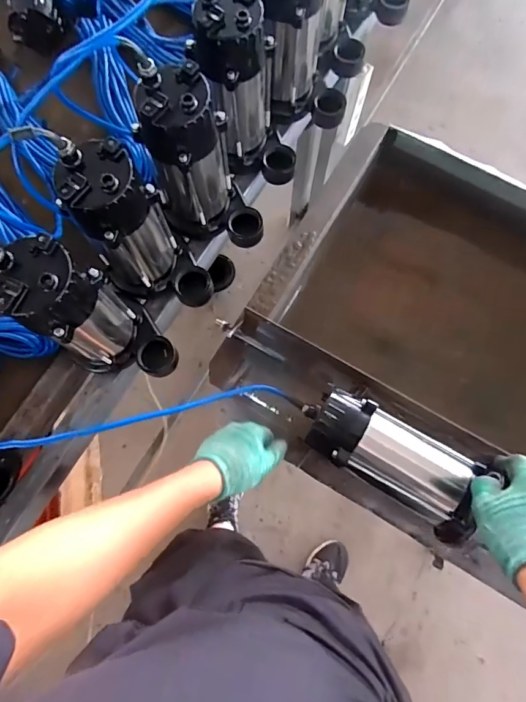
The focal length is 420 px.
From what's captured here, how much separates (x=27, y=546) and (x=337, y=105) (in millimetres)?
746

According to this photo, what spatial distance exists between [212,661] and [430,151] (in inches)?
31.86

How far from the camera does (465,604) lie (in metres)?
1.28

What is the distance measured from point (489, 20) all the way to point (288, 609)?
2.67 metres

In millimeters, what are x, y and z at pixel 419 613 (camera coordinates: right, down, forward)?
(468, 785, 1278)

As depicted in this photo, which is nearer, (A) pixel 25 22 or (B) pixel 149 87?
(B) pixel 149 87

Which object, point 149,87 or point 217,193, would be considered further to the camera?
point 217,193

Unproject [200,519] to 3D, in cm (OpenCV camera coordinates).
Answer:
(-18.9, 50.8, 127.6)

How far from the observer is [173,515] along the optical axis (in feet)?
1.40

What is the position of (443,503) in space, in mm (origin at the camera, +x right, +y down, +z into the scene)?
(213, 180, 505)

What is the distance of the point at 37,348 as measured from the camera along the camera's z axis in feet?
1.95

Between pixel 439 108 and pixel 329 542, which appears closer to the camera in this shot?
pixel 329 542

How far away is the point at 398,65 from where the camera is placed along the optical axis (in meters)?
1.65

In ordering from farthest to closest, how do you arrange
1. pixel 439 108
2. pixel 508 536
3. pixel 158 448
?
pixel 439 108 → pixel 158 448 → pixel 508 536

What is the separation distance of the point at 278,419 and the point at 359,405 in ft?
0.63

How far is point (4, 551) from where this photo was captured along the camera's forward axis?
33.8 cm

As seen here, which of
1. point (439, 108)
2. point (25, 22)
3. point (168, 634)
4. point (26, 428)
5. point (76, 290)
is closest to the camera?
point (168, 634)

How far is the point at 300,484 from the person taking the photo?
1.40 m

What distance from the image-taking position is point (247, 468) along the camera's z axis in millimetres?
494

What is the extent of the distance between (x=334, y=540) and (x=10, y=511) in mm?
1008

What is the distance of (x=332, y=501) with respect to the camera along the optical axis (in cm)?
135.8

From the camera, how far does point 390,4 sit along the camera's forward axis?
2.533 feet

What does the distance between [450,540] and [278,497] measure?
918mm
